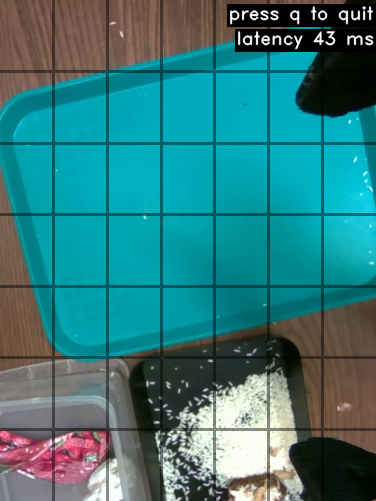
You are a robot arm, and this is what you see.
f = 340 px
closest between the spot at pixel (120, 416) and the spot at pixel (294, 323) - the spot at pixel (120, 416)
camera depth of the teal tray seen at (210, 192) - 39 centimeters
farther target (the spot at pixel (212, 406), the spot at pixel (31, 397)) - the spot at pixel (212, 406)
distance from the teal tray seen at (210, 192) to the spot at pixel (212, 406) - 25 centimeters
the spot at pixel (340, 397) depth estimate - 40 centimeters
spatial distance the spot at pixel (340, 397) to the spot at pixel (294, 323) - 11 centimeters
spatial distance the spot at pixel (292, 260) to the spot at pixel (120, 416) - 25 centimeters
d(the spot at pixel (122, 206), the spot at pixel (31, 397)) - 22 centimeters
